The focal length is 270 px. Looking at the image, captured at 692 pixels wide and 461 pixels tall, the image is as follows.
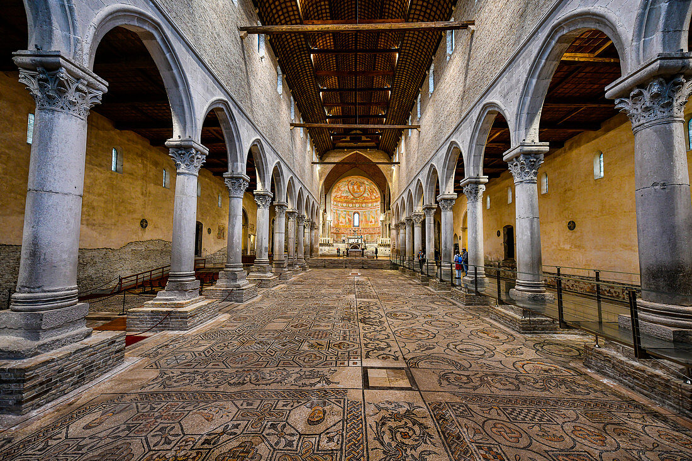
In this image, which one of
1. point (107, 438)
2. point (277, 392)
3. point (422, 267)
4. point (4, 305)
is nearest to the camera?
point (107, 438)

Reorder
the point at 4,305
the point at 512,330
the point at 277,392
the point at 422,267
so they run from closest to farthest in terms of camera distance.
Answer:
the point at 277,392
the point at 512,330
the point at 4,305
the point at 422,267

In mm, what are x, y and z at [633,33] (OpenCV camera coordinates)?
(4166, -2856, 3924)

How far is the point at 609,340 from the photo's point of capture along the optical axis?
377cm

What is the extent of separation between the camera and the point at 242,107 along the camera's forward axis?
9.72 meters

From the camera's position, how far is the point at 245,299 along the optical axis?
29.0 ft

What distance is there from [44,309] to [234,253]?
19.4 feet

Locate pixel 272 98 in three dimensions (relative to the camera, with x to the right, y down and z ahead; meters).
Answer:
(-3.68, -6.57, 13.46)

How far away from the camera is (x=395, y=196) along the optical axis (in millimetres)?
29250

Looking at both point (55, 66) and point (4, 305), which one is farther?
point (4, 305)

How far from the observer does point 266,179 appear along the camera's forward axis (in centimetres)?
1241

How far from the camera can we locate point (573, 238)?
1227 cm

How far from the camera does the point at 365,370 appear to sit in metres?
3.81

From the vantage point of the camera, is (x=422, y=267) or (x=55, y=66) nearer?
(x=55, y=66)

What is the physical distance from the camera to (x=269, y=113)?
42.5 ft

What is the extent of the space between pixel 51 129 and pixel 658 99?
806cm

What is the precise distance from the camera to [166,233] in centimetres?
1464

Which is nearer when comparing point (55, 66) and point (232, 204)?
point (55, 66)

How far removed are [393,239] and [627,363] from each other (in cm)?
2636

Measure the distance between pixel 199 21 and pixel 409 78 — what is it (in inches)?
542

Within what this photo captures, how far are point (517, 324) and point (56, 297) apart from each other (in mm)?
7702

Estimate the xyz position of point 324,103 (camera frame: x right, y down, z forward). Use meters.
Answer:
(-1.82, -10.63, 22.62)

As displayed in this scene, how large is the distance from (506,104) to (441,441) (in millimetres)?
8058
